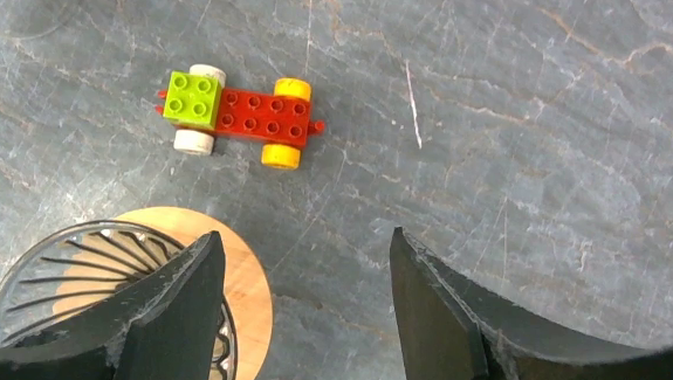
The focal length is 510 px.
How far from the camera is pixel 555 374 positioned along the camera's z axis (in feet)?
0.169

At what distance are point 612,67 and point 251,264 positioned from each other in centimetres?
32.6

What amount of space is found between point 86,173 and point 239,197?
0.378 ft

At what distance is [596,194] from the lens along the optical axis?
39.4 cm

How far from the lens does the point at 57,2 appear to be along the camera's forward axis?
0.379 metres

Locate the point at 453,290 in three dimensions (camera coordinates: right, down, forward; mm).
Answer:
(22, 19, 99)

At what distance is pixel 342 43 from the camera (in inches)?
15.43

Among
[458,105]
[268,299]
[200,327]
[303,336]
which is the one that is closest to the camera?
[200,327]

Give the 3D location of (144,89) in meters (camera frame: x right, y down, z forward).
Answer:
(-0.146, -0.076, 0.376)

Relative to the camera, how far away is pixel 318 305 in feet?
1.209

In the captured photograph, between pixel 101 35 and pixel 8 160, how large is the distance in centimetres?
11.7

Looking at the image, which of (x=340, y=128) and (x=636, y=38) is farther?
(x=636, y=38)

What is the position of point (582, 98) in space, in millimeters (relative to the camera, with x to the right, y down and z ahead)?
(191, -71, 402)

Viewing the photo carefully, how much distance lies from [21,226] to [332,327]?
0.786ft

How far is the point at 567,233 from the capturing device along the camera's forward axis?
389 millimetres

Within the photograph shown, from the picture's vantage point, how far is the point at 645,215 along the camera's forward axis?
0.395 metres

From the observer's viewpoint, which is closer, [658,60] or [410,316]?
[410,316]

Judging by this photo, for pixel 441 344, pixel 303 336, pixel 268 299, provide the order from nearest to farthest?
pixel 441 344 → pixel 268 299 → pixel 303 336

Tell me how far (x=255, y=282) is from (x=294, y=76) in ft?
0.582

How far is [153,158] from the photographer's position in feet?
1.217

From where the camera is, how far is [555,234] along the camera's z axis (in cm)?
38.8

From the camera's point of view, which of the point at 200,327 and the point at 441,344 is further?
the point at 200,327

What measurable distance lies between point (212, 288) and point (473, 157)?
29.8 centimetres
